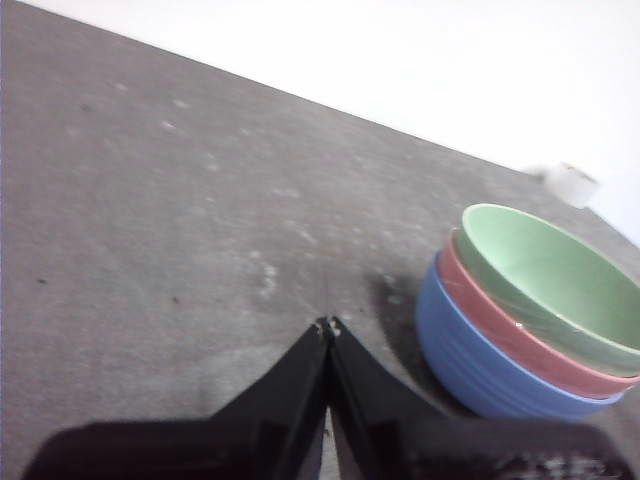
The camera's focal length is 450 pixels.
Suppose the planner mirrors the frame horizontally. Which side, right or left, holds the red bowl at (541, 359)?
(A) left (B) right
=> (A) left
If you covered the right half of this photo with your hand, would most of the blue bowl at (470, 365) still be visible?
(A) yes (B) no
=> (B) no
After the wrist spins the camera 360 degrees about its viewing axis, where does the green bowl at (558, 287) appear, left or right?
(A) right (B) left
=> (A) right
